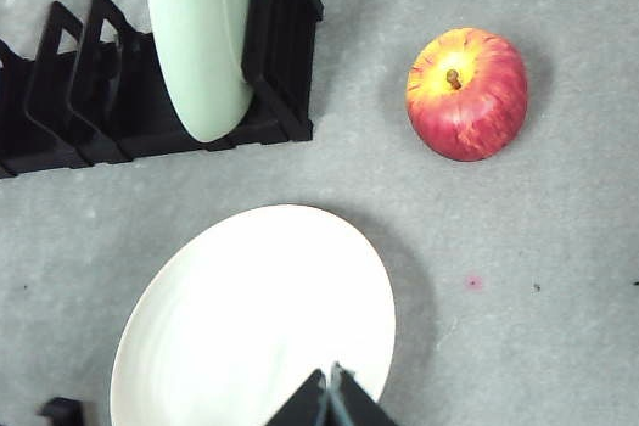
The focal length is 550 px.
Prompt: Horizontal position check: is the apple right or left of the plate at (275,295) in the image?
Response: right

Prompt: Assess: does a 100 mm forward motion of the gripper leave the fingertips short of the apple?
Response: yes

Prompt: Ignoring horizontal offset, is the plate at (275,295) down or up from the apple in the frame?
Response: down

